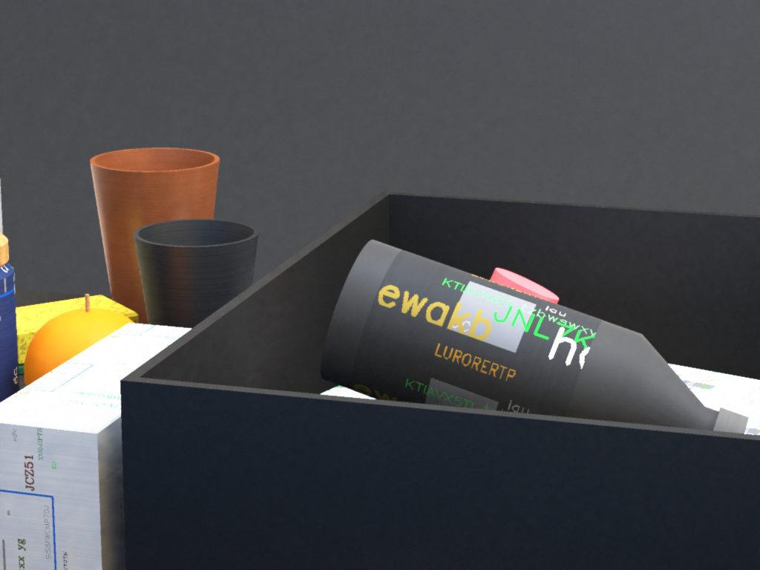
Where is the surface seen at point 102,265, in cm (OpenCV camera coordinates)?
(-25.2, -1.8, 172.1)

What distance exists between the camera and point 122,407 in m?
0.789

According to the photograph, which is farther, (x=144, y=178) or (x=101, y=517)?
(x=144, y=178)

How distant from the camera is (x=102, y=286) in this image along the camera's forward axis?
1.726 metres

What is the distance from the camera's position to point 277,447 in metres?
0.774

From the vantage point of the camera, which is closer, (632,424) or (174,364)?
(632,424)

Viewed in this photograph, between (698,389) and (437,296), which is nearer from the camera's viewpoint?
(437,296)

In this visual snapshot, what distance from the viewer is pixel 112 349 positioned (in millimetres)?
922

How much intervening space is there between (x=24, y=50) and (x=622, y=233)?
2.477 feet

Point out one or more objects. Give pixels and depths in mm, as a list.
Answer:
- bottle (496, 349): 820 mm

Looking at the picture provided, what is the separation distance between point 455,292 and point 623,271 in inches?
12.21

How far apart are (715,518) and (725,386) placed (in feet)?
0.827

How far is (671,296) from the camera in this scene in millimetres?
1119

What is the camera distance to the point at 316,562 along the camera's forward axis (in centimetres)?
78.2

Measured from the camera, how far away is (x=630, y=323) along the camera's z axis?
1.130 m

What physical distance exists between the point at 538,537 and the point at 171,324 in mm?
466

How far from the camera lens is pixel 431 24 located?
159.0 centimetres

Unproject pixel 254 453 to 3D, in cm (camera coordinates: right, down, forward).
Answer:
(-5.1, 6.9, 77.7)
